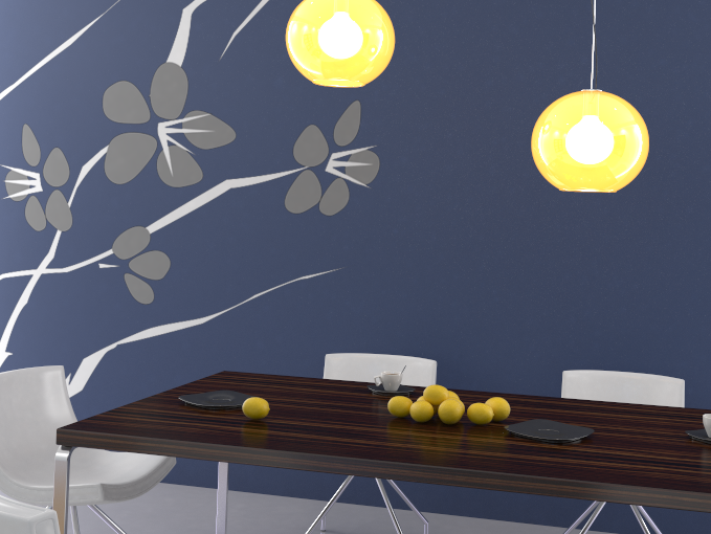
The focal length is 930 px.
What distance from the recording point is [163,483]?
4.97 m

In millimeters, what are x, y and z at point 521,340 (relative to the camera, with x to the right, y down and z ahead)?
(794, 352, 4411)

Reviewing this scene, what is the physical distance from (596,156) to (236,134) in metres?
2.54

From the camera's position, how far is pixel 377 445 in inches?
103

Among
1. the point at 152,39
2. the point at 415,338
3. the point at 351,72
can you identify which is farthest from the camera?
the point at 152,39

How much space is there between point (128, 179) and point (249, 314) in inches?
38.6

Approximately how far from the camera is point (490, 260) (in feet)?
14.6

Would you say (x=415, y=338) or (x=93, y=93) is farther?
(x=93, y=93)

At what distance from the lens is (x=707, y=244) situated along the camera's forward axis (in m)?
4.15

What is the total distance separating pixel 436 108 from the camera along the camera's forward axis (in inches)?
177

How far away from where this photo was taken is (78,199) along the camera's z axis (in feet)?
16.6

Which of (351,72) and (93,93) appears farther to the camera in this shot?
(93,93)

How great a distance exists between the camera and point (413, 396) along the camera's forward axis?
11.0 feet

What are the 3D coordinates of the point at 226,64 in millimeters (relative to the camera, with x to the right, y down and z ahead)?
(-663, -1046, 4792)

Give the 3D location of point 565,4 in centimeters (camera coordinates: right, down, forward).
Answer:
(100, -124, 429)

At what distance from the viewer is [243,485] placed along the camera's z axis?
15.9 ft

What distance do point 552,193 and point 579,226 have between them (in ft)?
0.67

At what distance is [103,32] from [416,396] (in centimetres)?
283

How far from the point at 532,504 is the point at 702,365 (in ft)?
3.38

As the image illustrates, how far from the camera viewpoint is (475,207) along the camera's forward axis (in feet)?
14.6

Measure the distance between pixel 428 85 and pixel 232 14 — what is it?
3.64 feet

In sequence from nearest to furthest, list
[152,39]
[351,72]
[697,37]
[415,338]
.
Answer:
[351,72]
[697,37]
[415,338]
[152,39]

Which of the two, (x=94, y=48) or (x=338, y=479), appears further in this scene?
(x=94, y=48)
